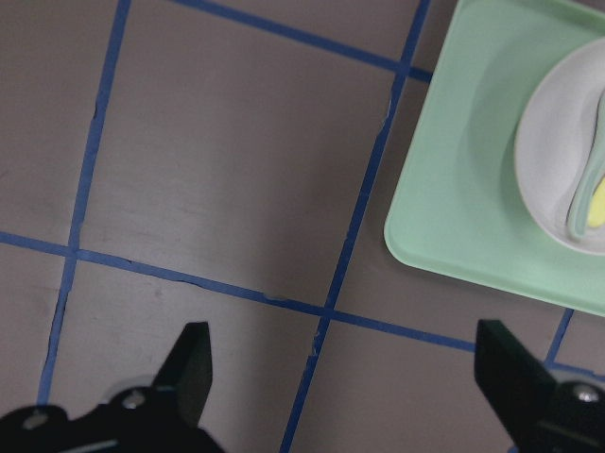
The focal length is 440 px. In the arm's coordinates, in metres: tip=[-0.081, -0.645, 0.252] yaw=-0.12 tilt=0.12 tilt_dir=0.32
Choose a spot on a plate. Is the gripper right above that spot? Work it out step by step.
Plate: pixel (555, 131)
Where the gripper would land: (298, 226)
Error right in the image ≈ 0.236 m
Error up in the image ≈ 0.083 m
Image right, in the arm's axes = (cos(yaw), sin(yaw)) = (cos(-0.12), sin(-0.12)) = (0.993, -0.120)
Image up, in the arm's axes = (-sin(yaw), cos(yaw)) = (0.120, 0.993)
Move = error right · image right + error up · image up = 0.236 · (0.993, -0.120) + 0.083 · (0.120, 0.993) = (0.244, 0.054) m
Goal = tip + move = (-0.081, -0.645) + (0.244, 0.054) = (0.163, -0.591) m
Length of the move = √(0.244² + 0.054²) = 0.250 m
Lined up (within 0.02 m)? 0.250 ≥ 0.02, so no
